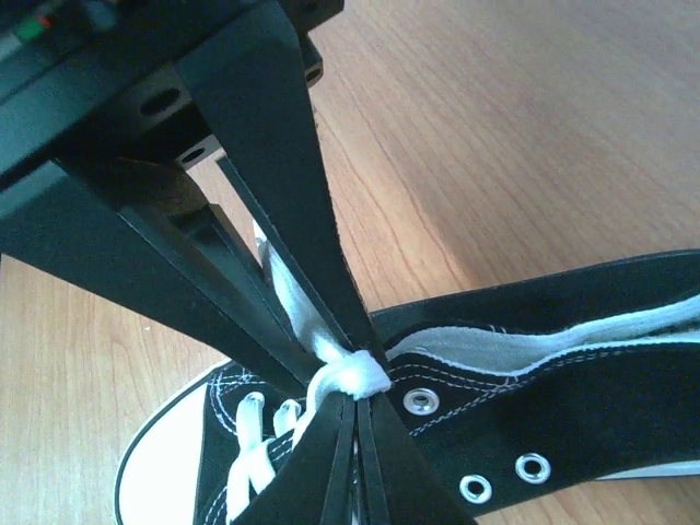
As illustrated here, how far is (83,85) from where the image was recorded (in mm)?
66

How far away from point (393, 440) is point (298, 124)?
0.179ft

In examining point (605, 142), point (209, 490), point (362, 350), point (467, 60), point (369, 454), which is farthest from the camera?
point (467, 60)

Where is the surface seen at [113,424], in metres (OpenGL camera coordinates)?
(-0.136, -0.093, -0.243)

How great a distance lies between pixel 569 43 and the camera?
20.6 centimetres

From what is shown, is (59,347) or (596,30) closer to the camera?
(596,30)

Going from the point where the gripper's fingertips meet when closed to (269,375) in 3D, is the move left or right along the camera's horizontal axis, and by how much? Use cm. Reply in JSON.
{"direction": "left", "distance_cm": 1.9}

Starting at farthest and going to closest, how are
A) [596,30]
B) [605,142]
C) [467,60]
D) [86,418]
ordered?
1. [86,418]
2. [467,60]
3. [596,30]
4. [605,142]

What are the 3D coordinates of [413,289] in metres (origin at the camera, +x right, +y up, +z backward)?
(0.029, -0.012, -0.194)

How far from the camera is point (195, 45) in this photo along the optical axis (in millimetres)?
67

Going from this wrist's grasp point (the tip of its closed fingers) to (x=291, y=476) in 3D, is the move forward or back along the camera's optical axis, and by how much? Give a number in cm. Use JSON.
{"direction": "back", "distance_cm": 3.9}

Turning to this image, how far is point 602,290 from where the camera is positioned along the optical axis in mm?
126

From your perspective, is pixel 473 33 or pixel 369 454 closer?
pixel 369 454

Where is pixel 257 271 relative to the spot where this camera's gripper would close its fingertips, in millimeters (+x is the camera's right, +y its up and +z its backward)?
(-27, 31, -23)

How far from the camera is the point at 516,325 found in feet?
0.42

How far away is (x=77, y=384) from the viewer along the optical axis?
0.27 metres

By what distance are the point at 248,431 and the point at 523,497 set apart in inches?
3.69

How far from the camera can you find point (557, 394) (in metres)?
0.12

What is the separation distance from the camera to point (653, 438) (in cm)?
10.9

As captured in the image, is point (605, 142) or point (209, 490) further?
point (605, 142)

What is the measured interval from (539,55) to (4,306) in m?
0.42

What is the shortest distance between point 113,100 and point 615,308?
12.9cm

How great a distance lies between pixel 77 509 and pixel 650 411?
0.901 ft

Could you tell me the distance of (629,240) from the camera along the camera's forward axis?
16.2 cm

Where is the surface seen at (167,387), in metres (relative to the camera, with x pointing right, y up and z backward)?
(-0.101, -0.070, -0.235)

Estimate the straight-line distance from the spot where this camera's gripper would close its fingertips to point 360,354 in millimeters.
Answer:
13

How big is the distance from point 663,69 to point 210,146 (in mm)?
190
